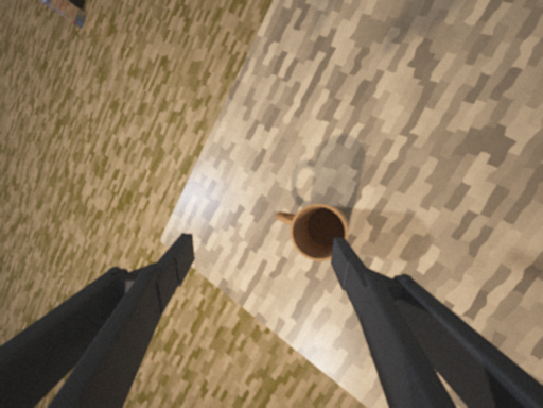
Query: What's the straight distance from pixel [126, 169] over to the mug at [316, 230]?
Result: 66.5 in
Query: Of the two, the mug at [316, 230] and pixel [208, 170], which is closest to the camera?
Result: The mug at [316, 230]
Query: please estimate depth for pixel [541, 245]
Result: 11.3 in
